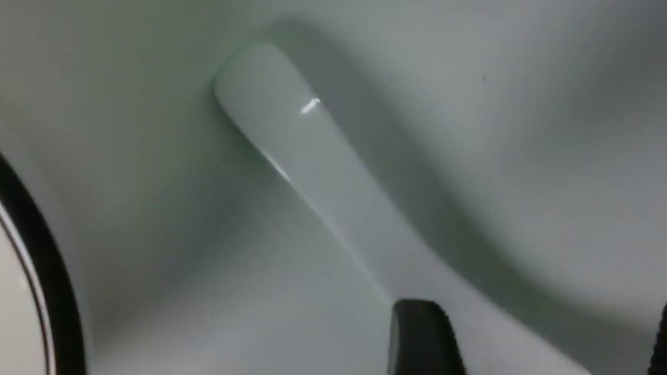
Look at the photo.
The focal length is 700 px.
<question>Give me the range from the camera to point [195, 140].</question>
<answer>About 0.153 meters.</answer>
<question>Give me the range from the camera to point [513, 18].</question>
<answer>About 0.161 meters.</answer>
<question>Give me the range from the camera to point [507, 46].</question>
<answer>About 0.162 meters.</answer>
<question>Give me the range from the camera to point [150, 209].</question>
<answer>About 0.155 meters.</answer>
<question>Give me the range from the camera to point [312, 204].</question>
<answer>About 0.161 meters.</answer>
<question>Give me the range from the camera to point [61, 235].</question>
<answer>About 0.153 meters.</answer>
